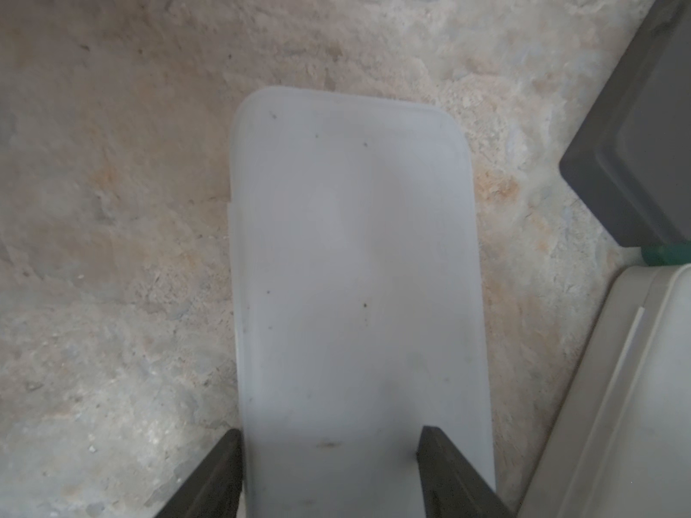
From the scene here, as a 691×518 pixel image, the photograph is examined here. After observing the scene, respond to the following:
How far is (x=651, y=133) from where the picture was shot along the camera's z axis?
0.148 m

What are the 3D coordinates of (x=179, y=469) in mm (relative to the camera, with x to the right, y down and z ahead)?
(-60, 71, 99)

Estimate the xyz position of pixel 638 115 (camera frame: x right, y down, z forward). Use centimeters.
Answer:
(13.8, -6.3, 14.7)

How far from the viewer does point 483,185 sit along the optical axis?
5.83 inches

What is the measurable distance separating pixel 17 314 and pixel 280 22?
0.455 feet

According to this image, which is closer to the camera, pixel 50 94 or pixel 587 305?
pixel 50 94

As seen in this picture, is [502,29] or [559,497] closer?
[559,497]

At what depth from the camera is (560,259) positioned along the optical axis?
0.160 m

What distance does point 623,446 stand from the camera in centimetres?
12.8

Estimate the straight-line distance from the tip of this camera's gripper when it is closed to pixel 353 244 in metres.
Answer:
0.061

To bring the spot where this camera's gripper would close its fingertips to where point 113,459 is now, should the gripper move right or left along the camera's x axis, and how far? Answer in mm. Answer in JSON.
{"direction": "left", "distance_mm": 76}

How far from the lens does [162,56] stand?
109 mm

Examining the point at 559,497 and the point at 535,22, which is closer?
the point at 559,497

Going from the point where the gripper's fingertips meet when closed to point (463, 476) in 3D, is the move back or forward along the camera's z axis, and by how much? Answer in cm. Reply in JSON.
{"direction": "back", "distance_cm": 2.4}

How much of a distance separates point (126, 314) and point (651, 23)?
0.987ft

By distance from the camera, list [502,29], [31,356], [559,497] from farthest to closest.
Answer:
[502,29] → [559,497] → [31,356]

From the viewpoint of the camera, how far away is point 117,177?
3.96 inches

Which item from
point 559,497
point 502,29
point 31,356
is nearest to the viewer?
point 31,356

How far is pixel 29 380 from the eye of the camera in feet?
0.288

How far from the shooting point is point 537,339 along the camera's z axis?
0.151m

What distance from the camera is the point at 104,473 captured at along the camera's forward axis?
0.301ft

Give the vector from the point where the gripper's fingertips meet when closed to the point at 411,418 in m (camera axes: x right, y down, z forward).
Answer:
(0.027, -0.003, 0.008)

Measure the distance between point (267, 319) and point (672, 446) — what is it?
188mm

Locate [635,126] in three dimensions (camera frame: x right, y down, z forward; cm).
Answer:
(13.5, -5.7, 14.6)

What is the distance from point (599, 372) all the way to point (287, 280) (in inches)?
6.29

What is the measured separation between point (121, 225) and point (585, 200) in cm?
21.9

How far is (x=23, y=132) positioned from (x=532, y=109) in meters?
0.219
